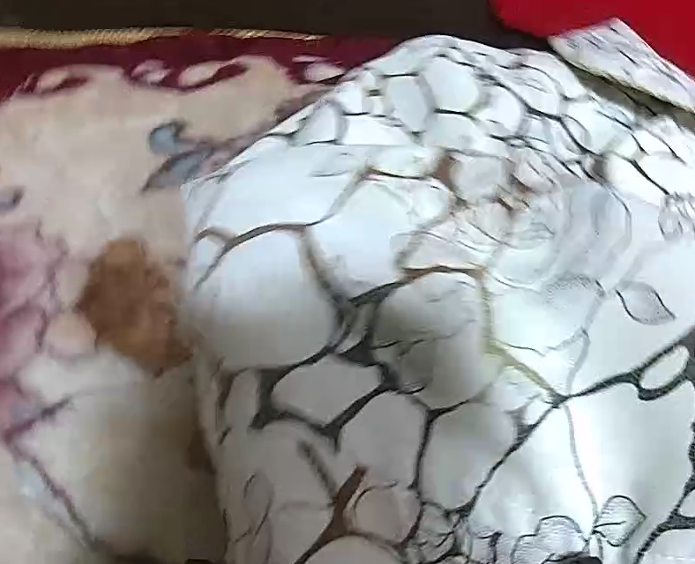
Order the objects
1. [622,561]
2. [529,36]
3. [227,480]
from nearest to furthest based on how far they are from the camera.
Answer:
[622,561], [227,480], [529,36]

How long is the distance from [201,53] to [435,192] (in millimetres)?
242

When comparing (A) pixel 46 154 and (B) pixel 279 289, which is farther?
(A) pixel 46 154

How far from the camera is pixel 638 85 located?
0.197m

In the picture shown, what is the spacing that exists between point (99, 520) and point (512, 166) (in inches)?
6.26

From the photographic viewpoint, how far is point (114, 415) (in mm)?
149

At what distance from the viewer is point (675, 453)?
96 millimetres

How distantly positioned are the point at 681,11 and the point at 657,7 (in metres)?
0.020

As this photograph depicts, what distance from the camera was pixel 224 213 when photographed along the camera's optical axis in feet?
0.486

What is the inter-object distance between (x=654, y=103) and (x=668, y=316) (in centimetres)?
14.0

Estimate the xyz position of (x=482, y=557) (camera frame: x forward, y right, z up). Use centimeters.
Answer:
(8.6, 2.4, -4.9)

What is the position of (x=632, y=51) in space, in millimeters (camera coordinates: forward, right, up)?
(234, 138, 128)

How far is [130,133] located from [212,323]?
17.2cm

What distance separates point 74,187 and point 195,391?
0.435 feet

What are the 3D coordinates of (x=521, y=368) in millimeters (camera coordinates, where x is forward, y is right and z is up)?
(106, 36, -17)

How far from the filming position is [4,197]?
0.736ft

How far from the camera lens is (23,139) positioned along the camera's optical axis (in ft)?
0.849

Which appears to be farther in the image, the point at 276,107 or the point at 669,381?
the point at 276,107

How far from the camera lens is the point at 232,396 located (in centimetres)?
11.8

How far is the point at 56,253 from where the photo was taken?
19.7 centimetres

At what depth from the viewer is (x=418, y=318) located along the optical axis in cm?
11.6

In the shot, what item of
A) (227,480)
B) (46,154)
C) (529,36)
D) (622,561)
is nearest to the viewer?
(622,561)

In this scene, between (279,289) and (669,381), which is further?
(279,289)
